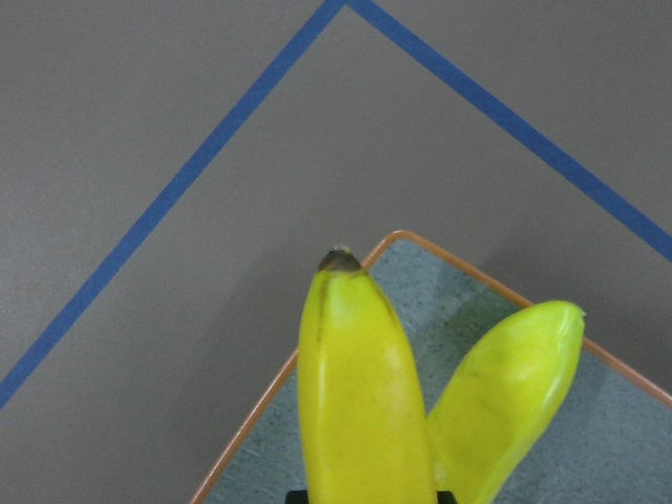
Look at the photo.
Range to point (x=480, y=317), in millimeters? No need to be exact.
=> Point (x=480, y=317) lies at roughly 196 millimeters from the camera.
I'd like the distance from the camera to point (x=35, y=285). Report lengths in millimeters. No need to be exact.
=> The distance between the lens and point (x=35, y=285) is 276 millimeters.
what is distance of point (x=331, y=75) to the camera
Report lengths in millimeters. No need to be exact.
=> From the lens, point (x=331, y=75) is about 264 millimeters away.
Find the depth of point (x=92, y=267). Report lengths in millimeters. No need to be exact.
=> The distance from the camera to point (x=92, y=267) is 273 millimeters.
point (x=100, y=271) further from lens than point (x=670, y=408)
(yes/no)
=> yes
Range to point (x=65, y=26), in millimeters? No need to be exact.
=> The depth of point (x=65, y=26) is 282 millimeters.
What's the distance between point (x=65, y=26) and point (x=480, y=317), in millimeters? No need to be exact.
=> The actual distance between point (x=65, y=26) and point (x=480, y=317) is close to 280 millimeters.
